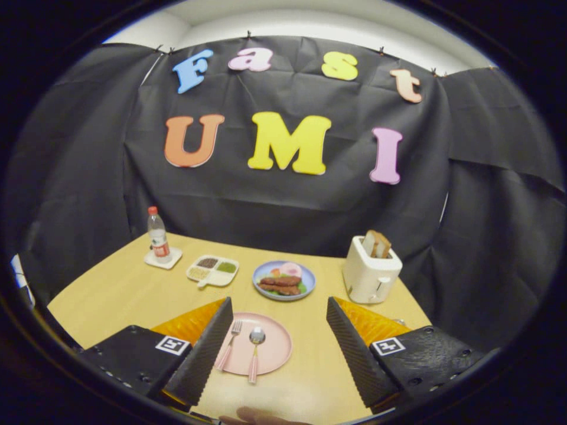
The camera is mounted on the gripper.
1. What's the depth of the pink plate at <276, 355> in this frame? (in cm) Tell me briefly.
The pink plate at <276, 355> sits about 29.1 cm away.
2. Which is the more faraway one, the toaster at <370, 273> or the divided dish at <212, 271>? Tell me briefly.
The divided dish is the farther one.
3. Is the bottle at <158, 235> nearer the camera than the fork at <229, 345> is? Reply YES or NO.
NO
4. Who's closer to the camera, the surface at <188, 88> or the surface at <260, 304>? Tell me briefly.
The surface at <260, 304>, it seems.
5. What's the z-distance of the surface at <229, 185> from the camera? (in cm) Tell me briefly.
Depth: 82.5 cm.
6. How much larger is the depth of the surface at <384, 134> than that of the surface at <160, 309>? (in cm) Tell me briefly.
About 36.5 cm.
